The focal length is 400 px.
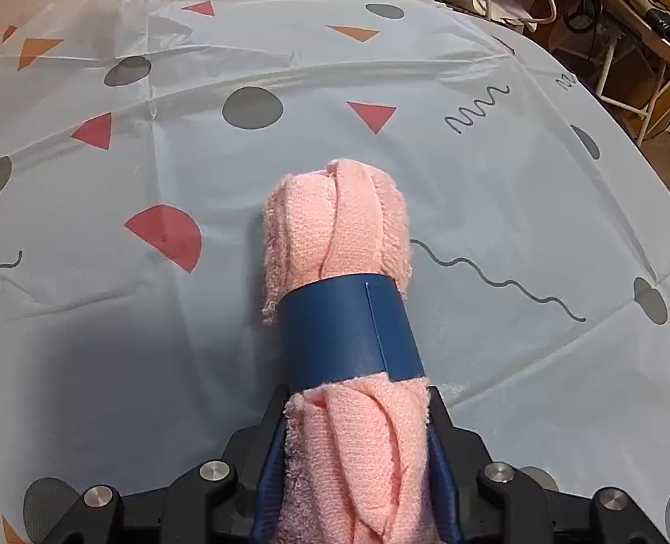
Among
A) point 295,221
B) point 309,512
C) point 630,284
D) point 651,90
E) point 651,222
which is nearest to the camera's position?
point 309,512

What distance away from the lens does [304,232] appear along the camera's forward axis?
117mm

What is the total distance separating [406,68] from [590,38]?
1.36 meters

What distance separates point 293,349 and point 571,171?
0.658 feet

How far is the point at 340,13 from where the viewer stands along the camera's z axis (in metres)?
0.26

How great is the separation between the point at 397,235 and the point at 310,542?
0.09 meters

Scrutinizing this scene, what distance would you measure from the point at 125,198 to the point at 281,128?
3.18 inches

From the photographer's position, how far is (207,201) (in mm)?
158

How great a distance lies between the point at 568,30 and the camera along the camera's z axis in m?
1.02

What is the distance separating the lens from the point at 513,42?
28.3cm

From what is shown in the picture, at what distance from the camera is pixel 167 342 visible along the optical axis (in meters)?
0.13

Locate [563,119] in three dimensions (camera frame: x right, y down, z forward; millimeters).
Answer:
(158, -109, 229)

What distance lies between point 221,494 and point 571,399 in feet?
0.45

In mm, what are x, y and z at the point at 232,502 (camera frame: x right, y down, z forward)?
(-22, 48, 70)

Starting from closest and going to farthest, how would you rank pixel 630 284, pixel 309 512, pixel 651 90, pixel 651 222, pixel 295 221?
pixel 309 512, pixel 295 221, pixel 630 284, pixel 651 222, pixel 651 90

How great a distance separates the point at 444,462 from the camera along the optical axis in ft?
0.26

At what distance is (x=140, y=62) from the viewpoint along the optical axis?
0.20 m

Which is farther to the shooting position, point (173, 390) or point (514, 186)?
point (514, 186)

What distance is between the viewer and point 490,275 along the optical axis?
0.16 m

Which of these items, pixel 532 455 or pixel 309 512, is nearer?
pixel 309 512

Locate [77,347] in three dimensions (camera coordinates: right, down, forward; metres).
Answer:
(-0.096, 0.027, 0.122)

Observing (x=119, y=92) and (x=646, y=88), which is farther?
(x=646, y=88)

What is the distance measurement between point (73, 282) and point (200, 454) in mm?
85
